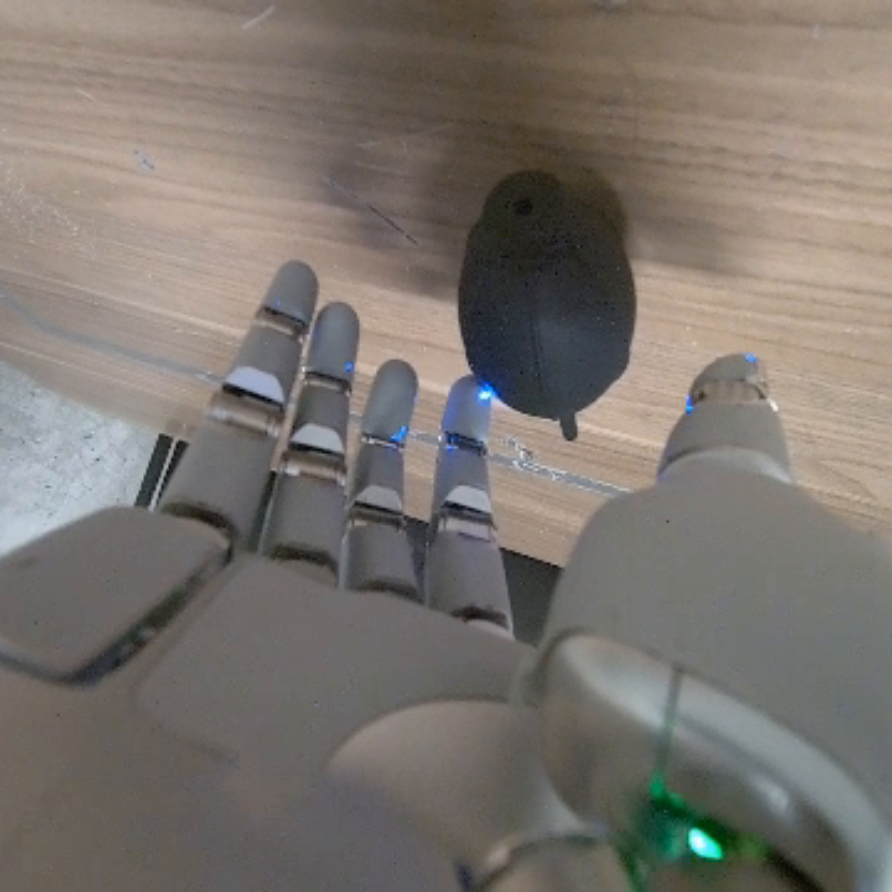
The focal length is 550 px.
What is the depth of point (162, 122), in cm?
19.0
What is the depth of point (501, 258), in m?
0.133
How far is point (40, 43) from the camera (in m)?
0.177
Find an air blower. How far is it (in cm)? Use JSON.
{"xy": [548, 281], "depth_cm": 13.0}
